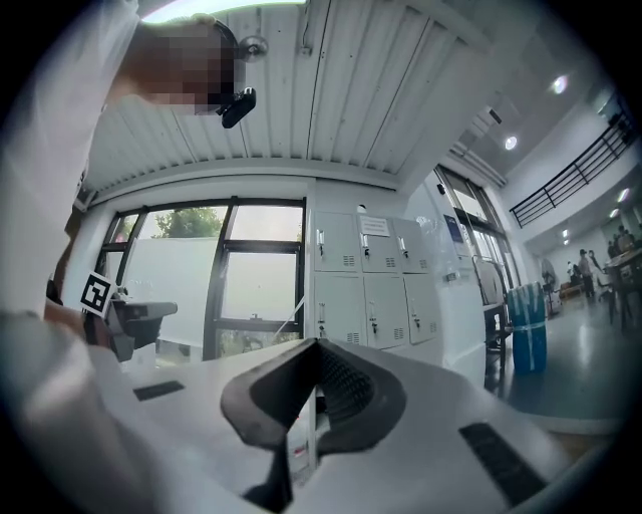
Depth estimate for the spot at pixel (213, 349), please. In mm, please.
Somewhere near 1174 millimeters.
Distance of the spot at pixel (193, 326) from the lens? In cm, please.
About 120.3 centimeters from the camera.
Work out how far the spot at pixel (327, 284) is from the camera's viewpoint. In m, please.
About 0.826 meters.
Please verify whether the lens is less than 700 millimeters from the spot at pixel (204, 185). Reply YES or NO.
NO
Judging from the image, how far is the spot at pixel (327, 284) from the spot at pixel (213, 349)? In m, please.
Roughly 1.360 meters.
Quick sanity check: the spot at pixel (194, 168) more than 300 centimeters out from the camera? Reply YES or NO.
NO
